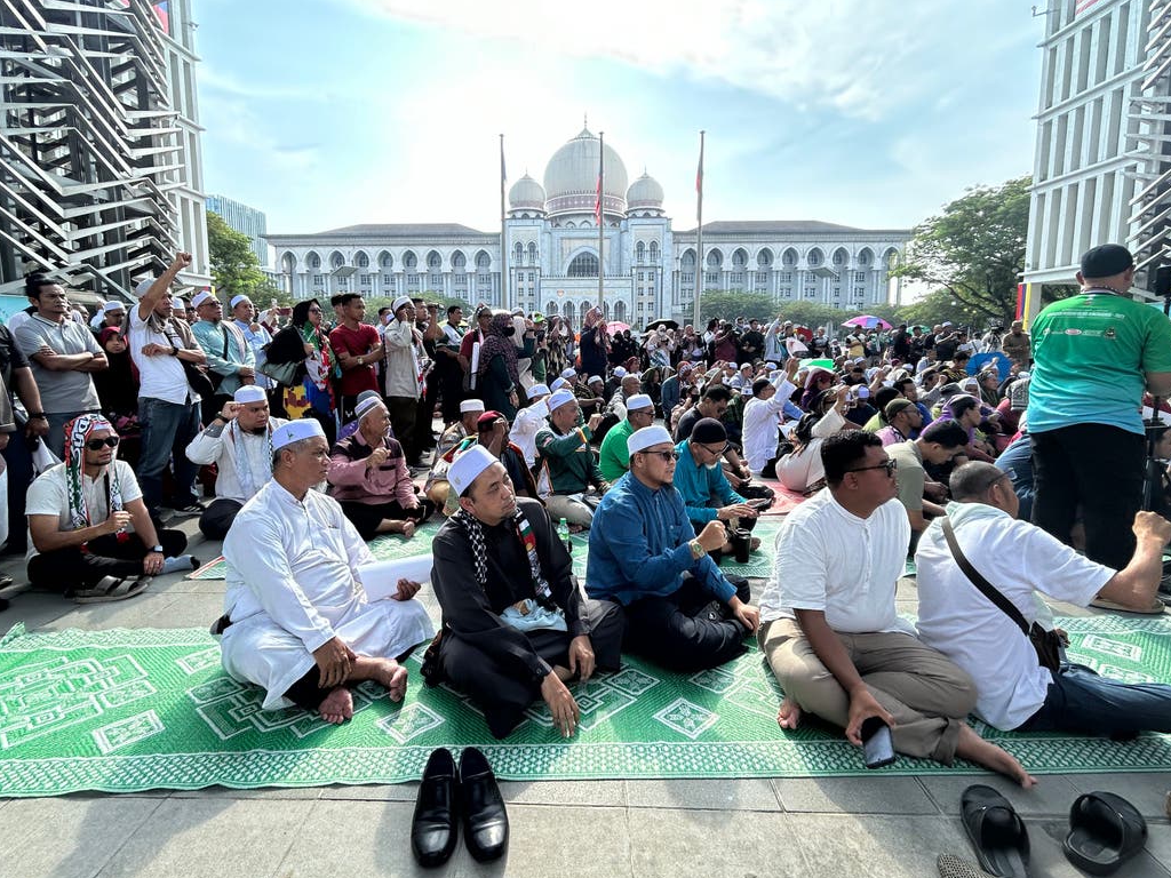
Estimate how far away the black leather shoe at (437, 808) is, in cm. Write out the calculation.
Edge pixels: (438, 747), (433, 868)
Real size across the view ≈ 37.9 cm
Size in pixels = √((438 - 433)² + (868 - 747)²) = 121 px
Focal length ≈ 660 px
Depth = focal length × real size / size in pixels = 660 × 37.9 / 121 = 206.7 cm
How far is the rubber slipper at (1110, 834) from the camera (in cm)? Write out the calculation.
Edge pixels: (1064, 837), (1147, 837)
Real size across the view ≈ 24.7 cm
Size in pixels = 1147 - 1064 = 83 px
Depth = focal length × real size / size in pixels = 660 × 24.7 / 83 = 196.4 cm
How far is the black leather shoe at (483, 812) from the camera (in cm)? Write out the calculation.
Edge pixels: (478, 748), (487, 863)
Real size across the view ≈ 36.5 cm
Size in pixels = √((487 - 478)² + (863 - 748)²) = 115 px
Depth = focal length × real size / size in pixels = 660 × 36.5 / 115 = 209.5 cm
